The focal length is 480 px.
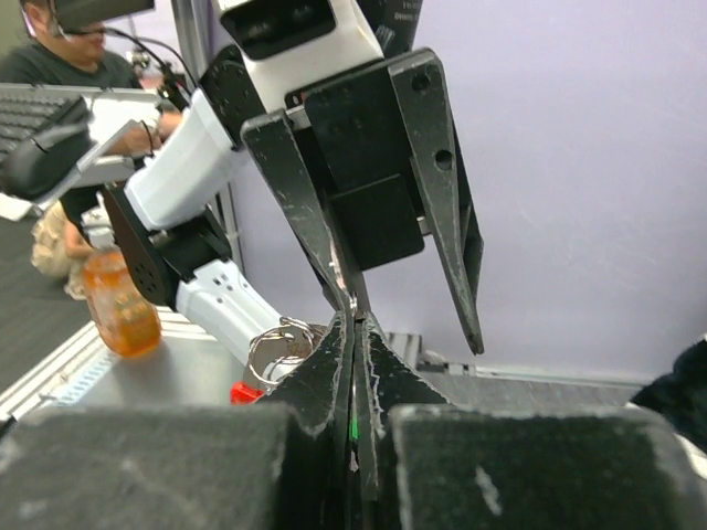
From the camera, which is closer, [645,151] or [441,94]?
[441,94]

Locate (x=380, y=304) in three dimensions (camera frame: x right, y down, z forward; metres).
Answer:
(0.044, 0.063, 0.769)

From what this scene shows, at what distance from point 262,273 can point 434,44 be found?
0.434m

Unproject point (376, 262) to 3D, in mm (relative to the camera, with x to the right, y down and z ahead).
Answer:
(12, -2, 254)

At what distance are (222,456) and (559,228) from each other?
0.685 meters

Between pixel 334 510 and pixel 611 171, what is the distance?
2.143ft

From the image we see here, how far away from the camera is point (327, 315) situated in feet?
2.633

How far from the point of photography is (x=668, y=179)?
59.1 centimetres

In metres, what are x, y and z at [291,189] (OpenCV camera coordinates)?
(-0.027, -0.033, 0.207)

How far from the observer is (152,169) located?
43.1 cm

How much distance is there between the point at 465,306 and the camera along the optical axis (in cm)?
19.2

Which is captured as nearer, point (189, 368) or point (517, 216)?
point (517, 216)

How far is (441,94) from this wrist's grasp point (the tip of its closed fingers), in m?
0.104

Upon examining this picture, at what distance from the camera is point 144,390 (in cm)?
69.1

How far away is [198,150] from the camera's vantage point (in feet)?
1.249

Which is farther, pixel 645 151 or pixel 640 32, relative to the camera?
pixel 645 151

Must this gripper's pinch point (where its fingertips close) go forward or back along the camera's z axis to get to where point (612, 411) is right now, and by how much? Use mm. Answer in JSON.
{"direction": "back", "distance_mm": 116}

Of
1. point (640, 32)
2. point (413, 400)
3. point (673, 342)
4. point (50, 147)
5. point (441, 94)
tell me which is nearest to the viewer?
point (413, 400)

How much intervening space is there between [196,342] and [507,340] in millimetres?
501

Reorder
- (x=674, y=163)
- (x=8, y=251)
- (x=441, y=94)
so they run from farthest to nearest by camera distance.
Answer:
(x=8, y=251)
(x=674, y=163)
(x=441, y=94)

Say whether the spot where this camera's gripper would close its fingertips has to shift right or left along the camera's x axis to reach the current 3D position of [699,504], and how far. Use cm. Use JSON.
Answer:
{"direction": "right", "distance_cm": 2.2}

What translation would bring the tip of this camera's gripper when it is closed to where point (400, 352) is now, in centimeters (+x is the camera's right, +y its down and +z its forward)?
(7.2, 11.8, 58.7)

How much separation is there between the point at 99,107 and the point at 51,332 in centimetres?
216.3

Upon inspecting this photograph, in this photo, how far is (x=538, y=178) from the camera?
2.054 feet

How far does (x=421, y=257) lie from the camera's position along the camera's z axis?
716mm

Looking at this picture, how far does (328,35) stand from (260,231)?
0.576 metres

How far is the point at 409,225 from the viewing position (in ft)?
0.801
